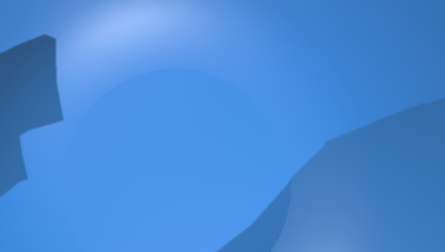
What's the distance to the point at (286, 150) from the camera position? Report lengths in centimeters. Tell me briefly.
Somewhere near 19 centimeters.
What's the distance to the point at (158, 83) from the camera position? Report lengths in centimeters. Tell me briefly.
Somewhere near 18 centimeters.
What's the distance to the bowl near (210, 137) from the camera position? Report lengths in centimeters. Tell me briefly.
Somewhere near 18 centimeters.
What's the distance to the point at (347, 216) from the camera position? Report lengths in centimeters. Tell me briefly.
Somewhere near 18 centimeters.
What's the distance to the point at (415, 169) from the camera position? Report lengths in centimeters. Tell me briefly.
Somewhere near 18 centimeters.
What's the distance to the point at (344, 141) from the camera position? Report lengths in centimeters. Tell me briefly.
Somewhere near 19 centimeters.
